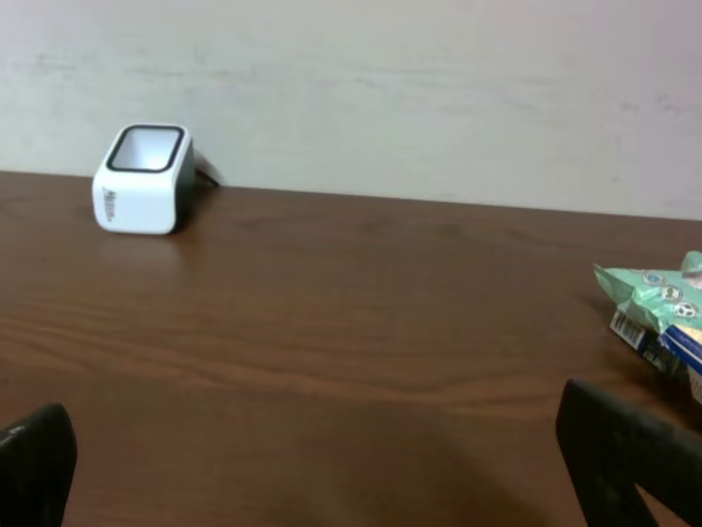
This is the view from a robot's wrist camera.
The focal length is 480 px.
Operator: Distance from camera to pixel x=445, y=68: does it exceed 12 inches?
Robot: yes
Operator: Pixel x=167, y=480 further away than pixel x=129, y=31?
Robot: no
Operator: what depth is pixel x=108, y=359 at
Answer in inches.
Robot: Looks like 13.1 inches.
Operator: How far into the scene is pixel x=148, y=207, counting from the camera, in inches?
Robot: Estimated at 18.5 inches.
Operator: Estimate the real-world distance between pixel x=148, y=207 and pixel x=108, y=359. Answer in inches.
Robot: Approximately 7.5 inches.
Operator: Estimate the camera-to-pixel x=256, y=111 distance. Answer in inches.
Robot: Its depth is about 22.3 inches.
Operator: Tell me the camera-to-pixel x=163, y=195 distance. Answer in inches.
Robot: The camera is 18.3 inches from pixel x=163, y=195.
